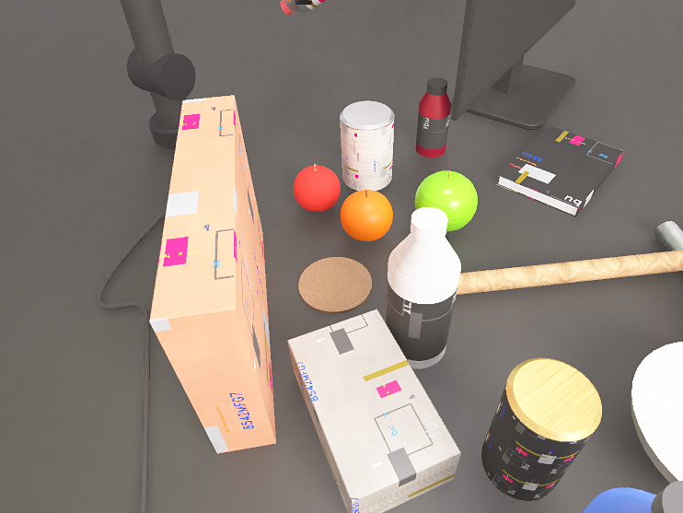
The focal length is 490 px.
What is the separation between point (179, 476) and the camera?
0.443 meters

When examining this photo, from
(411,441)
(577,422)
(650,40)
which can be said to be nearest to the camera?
(577,422)

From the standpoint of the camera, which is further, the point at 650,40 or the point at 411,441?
the point at 650,40

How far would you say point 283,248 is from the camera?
0.645 meters

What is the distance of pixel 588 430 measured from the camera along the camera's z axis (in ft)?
1.092

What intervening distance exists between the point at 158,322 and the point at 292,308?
264mm

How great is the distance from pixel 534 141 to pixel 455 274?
44.4cm

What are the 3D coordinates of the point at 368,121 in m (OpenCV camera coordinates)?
(0.036, -0.179, 0.650)

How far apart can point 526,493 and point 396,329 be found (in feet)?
0.574

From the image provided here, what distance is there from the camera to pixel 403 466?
1.259 feet

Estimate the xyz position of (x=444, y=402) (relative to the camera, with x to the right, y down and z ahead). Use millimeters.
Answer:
(101, 143, 481)

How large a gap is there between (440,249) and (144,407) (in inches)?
12.74

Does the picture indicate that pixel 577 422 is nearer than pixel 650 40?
Yes

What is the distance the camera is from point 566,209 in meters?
0.670

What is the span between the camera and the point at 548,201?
68.2cm

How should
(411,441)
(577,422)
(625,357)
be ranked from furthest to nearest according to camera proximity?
(625,357)
(411,441)
(577,422)

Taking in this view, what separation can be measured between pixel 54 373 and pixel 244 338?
11.96 inches

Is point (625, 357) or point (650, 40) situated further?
point (650, 40)

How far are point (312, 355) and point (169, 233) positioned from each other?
17.3 cm

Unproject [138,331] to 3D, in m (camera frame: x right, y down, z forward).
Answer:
(-0.228, 0.084, 0.559)

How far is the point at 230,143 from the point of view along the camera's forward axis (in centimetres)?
45.8

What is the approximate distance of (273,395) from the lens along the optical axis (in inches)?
19.49

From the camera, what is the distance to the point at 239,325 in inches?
13.06
